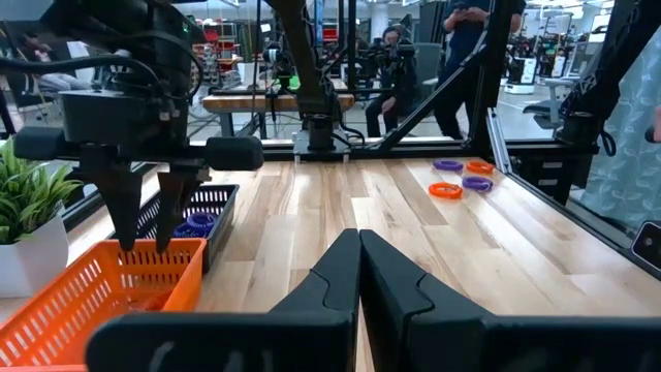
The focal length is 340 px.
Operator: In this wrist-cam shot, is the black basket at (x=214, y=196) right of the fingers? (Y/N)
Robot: N
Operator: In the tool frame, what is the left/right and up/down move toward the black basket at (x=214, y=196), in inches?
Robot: left: 7.3, then down: 4.7
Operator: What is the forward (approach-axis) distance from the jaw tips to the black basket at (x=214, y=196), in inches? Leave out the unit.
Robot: 14.0
